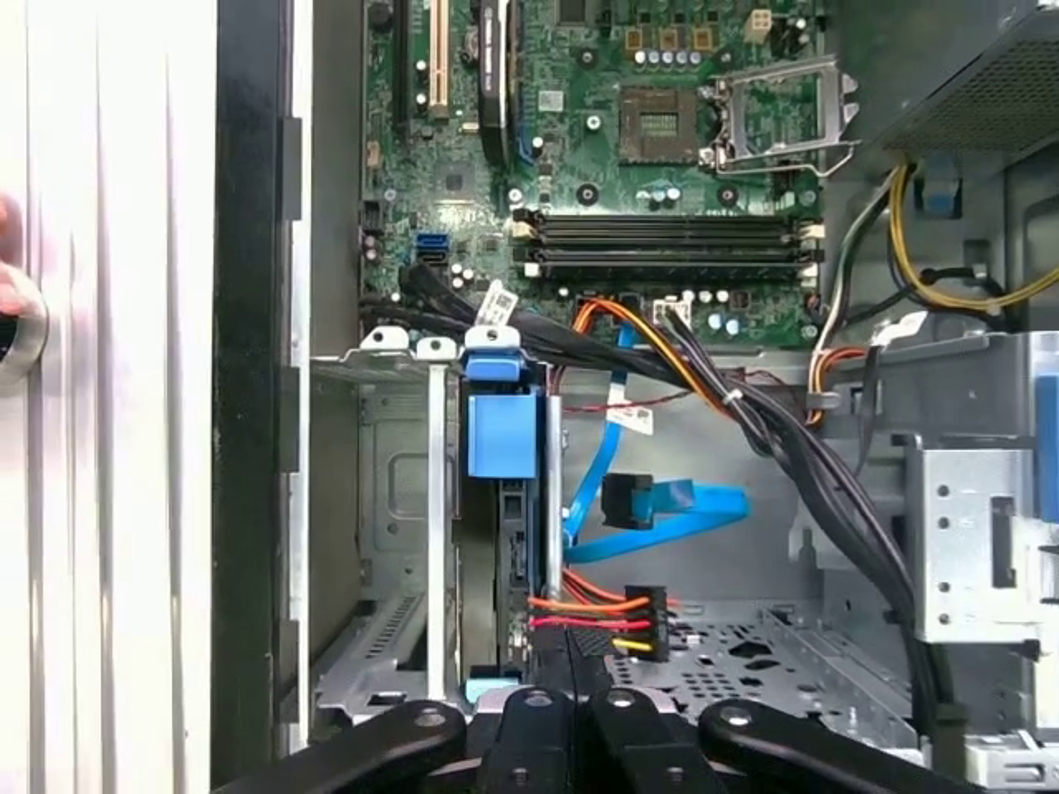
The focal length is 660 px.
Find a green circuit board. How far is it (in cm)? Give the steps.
Pixel: (432, 181)
Edges: (364, 173), (809, 173)
Apparent size = 809 - 364 = 445 px
True size: about 23.8 cm
Distance = focal length * true size / apparent size = 660 * 23.8 / 445 = 35.3 cm
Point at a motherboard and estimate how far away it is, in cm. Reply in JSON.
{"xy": [541, 131], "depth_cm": 35.3}
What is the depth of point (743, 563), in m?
0.364
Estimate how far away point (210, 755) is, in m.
0.190
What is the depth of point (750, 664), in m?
0.300
